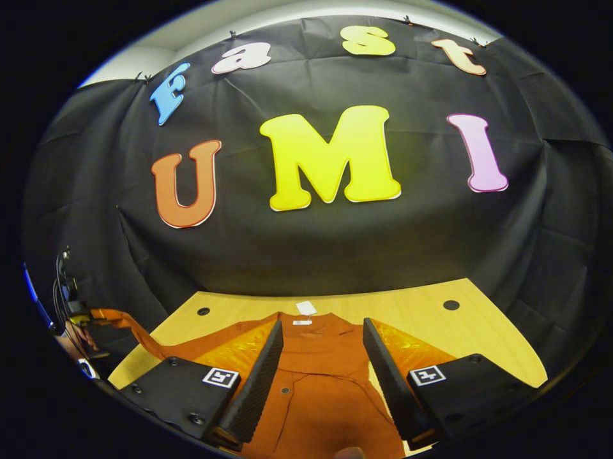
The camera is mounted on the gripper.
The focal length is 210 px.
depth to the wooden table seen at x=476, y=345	28 centimetres
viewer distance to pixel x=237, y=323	55 centimetres
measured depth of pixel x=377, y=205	52 centimetres
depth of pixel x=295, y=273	64 centimetres
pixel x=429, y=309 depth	48 centimetres
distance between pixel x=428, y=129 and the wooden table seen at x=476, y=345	67 centimetres
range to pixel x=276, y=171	54 centimetres
